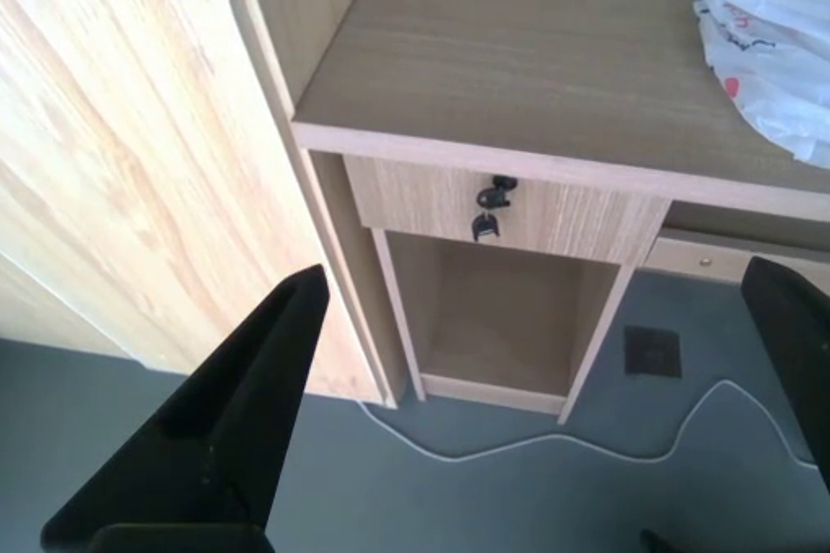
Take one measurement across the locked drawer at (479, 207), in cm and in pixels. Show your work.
Physical size ≈ 28.7 cm
Edge pixels: (354, 191), (657, 232)
Apparent size = √((657 - 354)² + (232 - 191)²) = 306 px
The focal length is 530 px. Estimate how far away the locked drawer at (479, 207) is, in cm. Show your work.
Depth = focal length · physical size / apparent size = 530 · 28.7 / 306 = 49.7 cm
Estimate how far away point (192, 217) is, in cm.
53.9
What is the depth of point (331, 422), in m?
1.038
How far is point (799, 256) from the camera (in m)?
0.499
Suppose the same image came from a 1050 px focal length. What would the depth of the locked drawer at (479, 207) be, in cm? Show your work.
Depth = focal length · physical size / apparent size = 1050 · 28.7 / 306 = 98.5 cm
